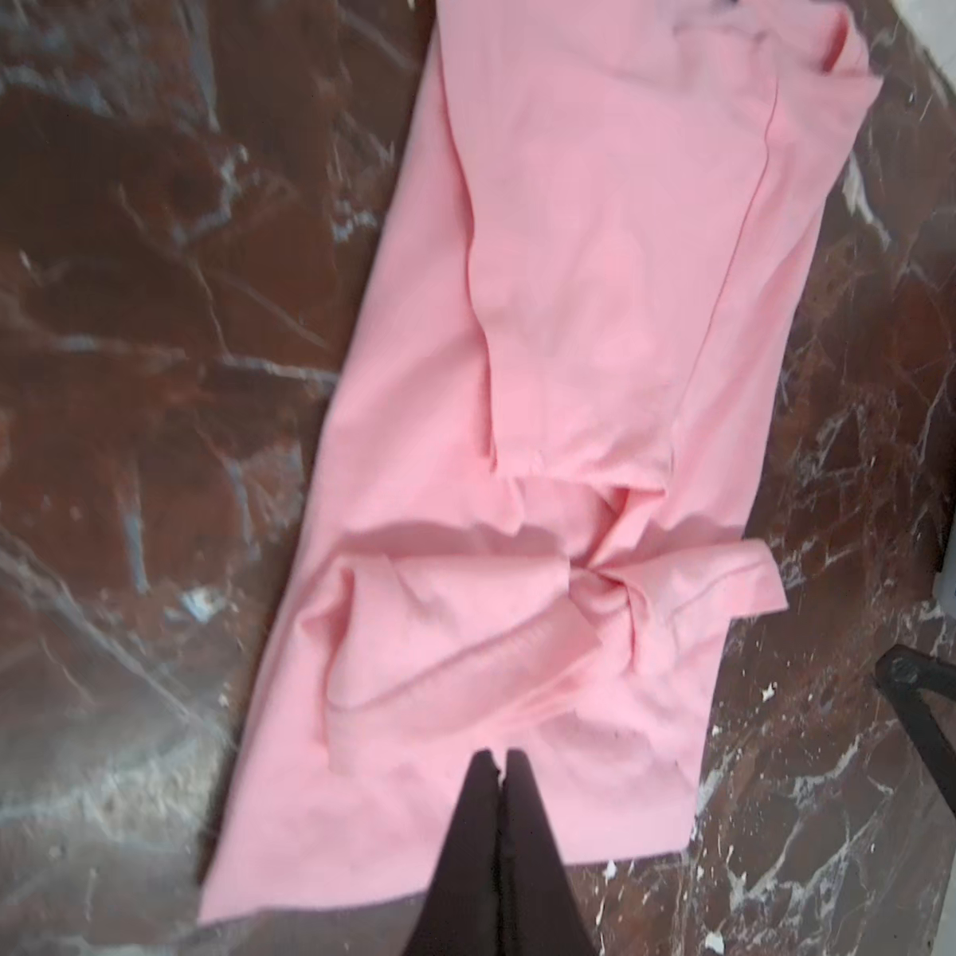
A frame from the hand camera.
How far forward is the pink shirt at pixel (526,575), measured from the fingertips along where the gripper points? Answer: approximately 11.8 centimeters
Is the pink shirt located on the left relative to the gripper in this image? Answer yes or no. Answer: no
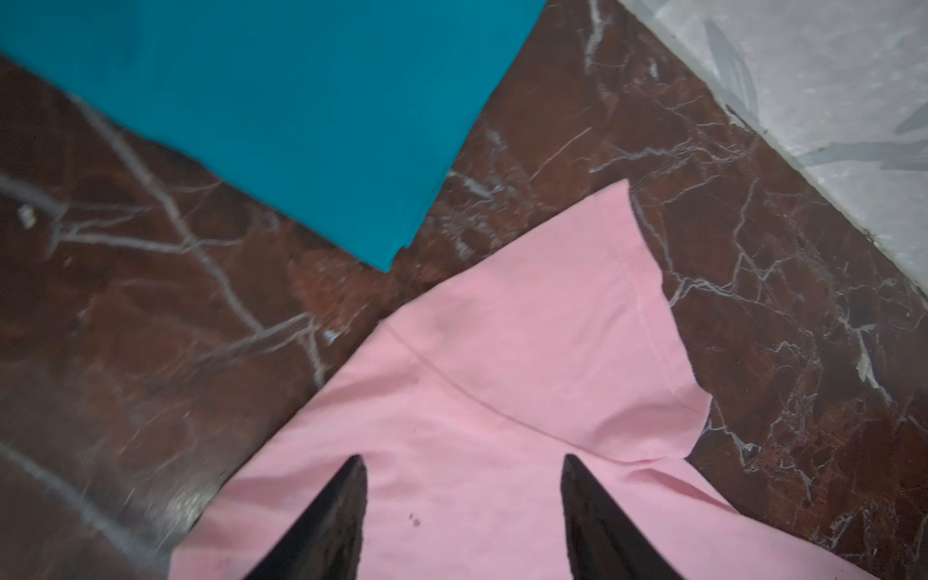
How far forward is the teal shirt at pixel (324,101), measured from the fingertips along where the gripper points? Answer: approximately 11.4 centimeters
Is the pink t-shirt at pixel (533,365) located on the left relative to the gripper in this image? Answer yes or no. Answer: no
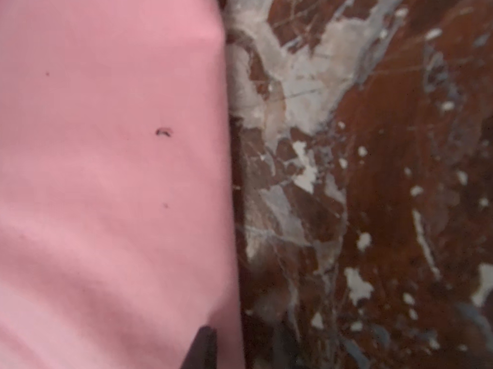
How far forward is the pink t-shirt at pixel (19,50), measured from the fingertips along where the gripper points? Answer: approximately 3.9 centimeters
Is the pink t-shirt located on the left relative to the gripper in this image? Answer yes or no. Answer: yes
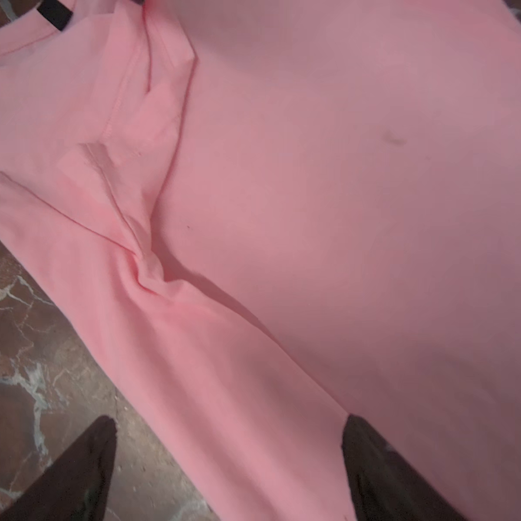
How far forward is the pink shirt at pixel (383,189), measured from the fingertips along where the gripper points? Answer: approximately 12.5 centimeters
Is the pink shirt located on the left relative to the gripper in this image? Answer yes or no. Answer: no
